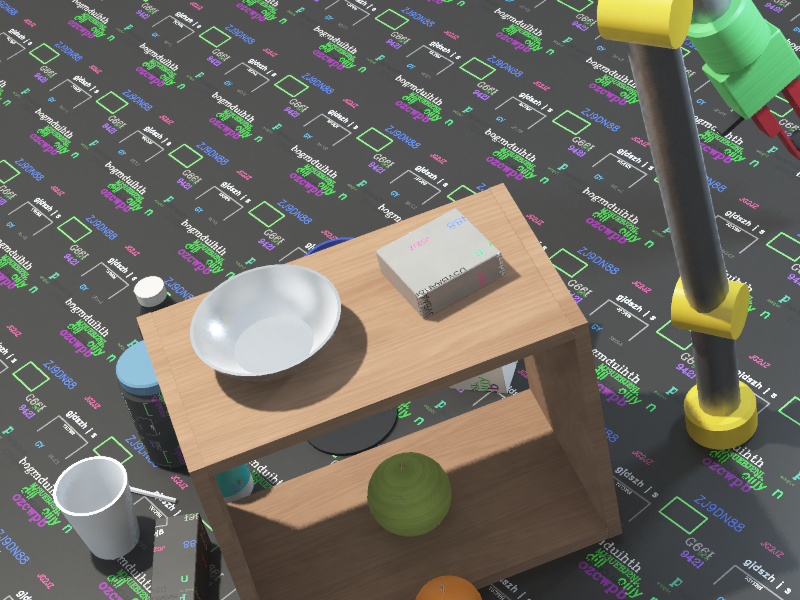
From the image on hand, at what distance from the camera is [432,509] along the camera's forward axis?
1.751 m

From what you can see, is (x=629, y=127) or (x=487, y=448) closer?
(x=487, y=448)

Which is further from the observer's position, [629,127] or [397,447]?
[629,127]

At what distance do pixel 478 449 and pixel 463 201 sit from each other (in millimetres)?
278

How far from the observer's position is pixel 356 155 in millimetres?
2225

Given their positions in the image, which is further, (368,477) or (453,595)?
(368,477)

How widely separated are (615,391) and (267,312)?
0.422 meters

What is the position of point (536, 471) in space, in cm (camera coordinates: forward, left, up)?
(182.1, -13.1, -16.4)

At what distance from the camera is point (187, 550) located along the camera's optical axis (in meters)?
1.787

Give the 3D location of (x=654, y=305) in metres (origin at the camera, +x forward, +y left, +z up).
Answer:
(1.966, -0.263, -0.006)

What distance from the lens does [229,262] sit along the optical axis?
2134mm

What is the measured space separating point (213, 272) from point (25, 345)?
222 millimetres

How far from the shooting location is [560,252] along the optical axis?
2.047m

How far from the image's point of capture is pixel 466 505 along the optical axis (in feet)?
5.930

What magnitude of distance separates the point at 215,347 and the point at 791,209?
2.375 feet

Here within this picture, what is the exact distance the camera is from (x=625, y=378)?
6.241ft

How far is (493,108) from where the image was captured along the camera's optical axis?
224.0 cm
